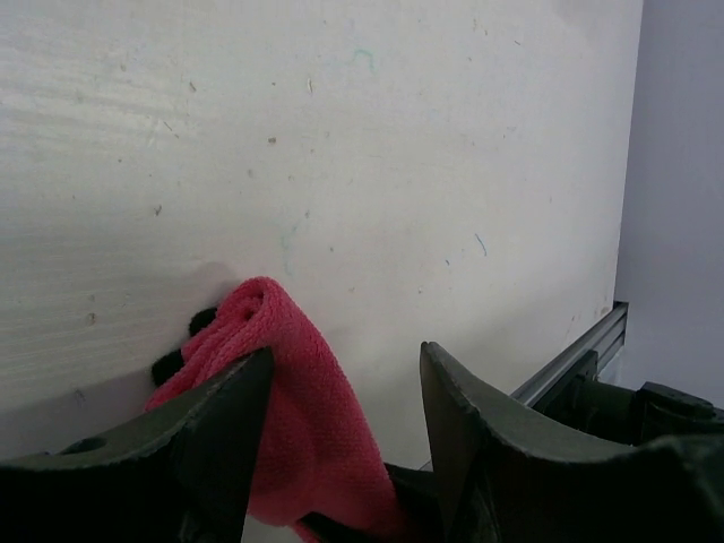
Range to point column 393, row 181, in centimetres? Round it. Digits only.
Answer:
22
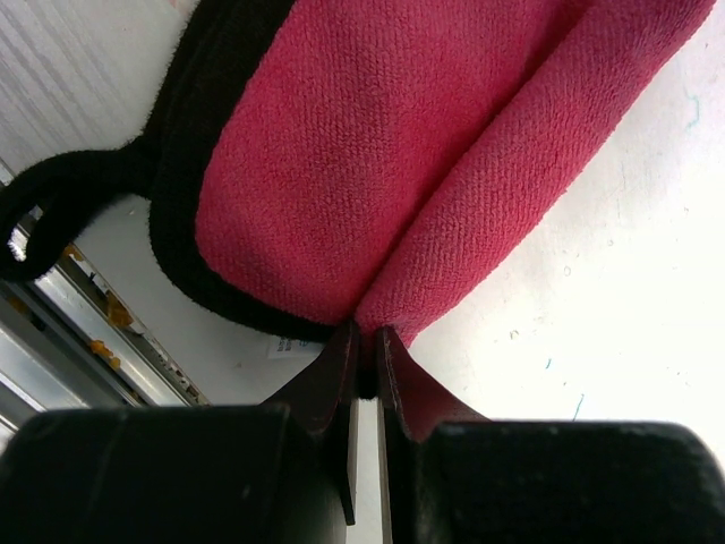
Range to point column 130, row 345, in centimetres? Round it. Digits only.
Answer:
15
